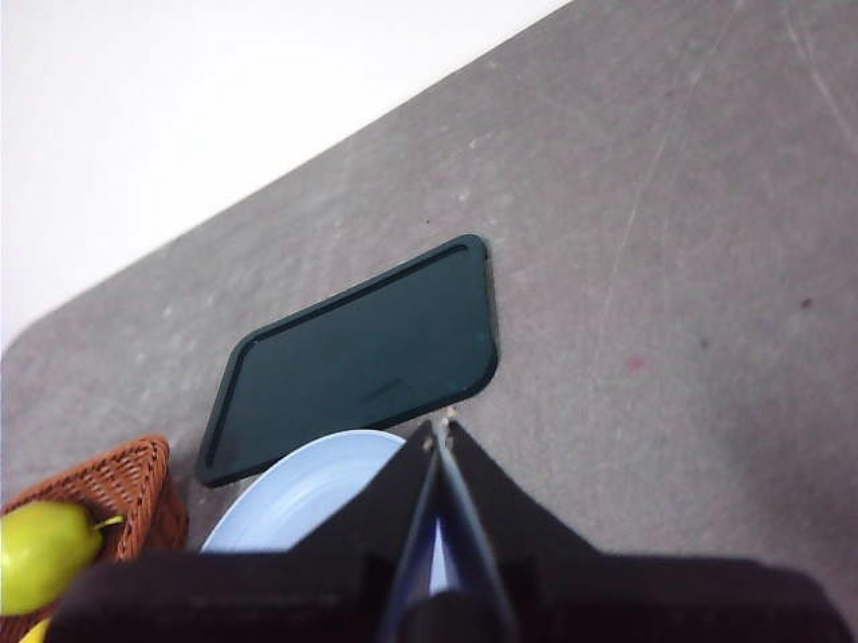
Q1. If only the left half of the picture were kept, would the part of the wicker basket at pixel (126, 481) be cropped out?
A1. no

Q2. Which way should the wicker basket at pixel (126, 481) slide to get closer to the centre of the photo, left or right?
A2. right

